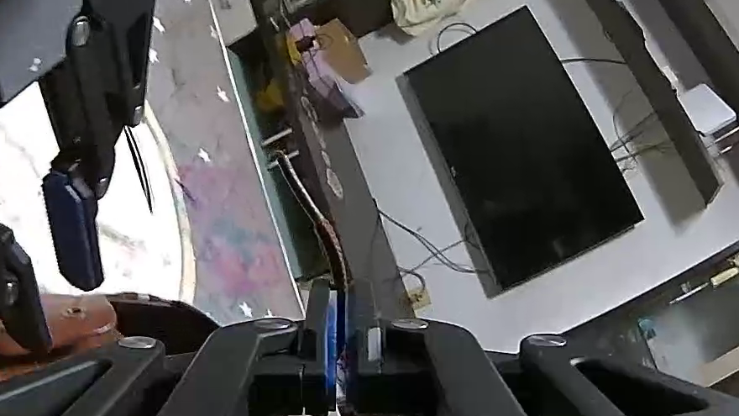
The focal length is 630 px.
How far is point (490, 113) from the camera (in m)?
2.519
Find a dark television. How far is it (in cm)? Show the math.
Pixel: (536, 178)
Endpoints: (446, 181), (588, 112)
Span in the image = √((588 - 446)² + (181 - 112)²) = 158 px
True span ≈ 63.9 cm
Distance from the camera = focal length · true span / span in the image = 630 · 63.9 / 158 = 254.8 cm
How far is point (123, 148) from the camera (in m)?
0.474
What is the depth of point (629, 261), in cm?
215.8
